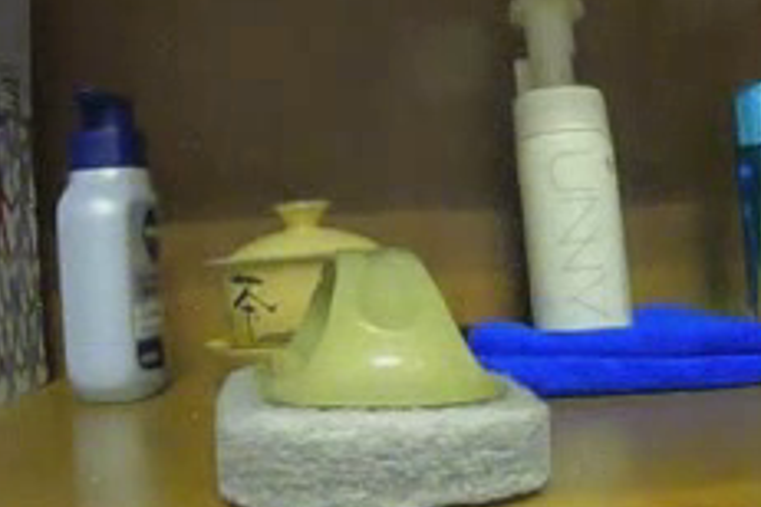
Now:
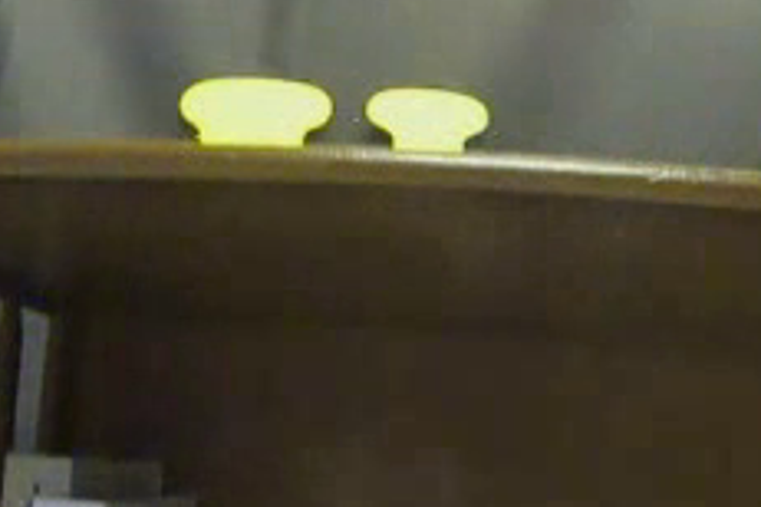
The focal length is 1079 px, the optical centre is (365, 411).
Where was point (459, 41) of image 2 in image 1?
out of view
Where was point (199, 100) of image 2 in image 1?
out of view
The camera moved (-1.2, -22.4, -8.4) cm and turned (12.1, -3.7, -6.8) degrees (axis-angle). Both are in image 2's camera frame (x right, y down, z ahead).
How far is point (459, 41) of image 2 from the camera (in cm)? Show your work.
Match in image 1: out of view, so can't triangulate
Depth by eye ~ 116.0 cm
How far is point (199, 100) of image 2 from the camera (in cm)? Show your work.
Match in image 1: out of view, so can't triangulate
Depth by eye ~ 112.2 cm
